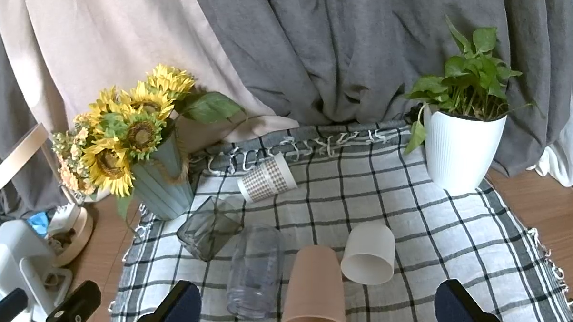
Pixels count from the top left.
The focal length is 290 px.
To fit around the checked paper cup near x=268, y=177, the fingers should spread 5.8 cm.
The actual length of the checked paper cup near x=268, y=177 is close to 9.4 cm.
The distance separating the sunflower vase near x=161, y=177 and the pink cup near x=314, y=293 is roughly 33.6 cm.
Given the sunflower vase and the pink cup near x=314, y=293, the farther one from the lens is the sunflower vase.
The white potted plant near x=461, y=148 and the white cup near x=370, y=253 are 21.6 cm apart.
